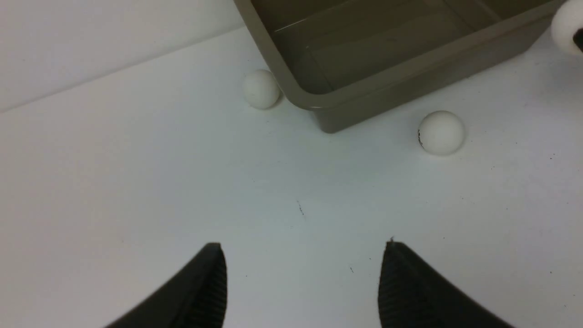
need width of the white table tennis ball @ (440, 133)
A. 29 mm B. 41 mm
B
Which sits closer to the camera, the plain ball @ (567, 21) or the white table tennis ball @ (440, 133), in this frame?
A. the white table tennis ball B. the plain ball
B
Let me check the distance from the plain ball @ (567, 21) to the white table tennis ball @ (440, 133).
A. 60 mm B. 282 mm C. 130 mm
C
